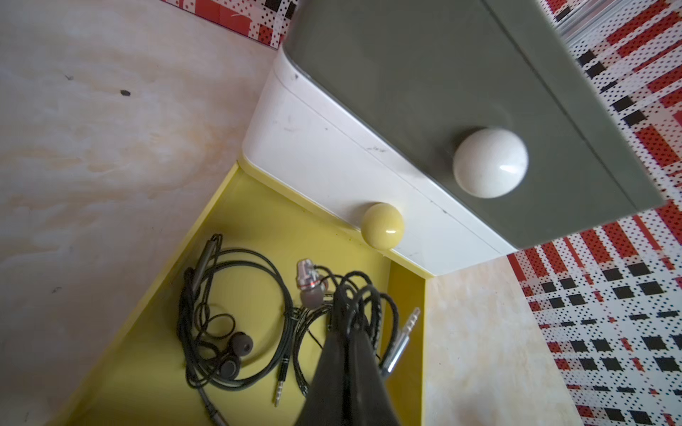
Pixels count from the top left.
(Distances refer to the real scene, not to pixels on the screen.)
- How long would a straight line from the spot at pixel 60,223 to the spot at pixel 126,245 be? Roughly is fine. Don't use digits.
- Three centimetres.
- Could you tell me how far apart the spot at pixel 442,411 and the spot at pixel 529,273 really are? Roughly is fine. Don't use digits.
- Forty-three centimetres.
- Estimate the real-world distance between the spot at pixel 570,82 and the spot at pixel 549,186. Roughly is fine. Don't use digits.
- Five centimetres.
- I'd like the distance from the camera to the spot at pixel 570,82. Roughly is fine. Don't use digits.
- Nine centimetres.
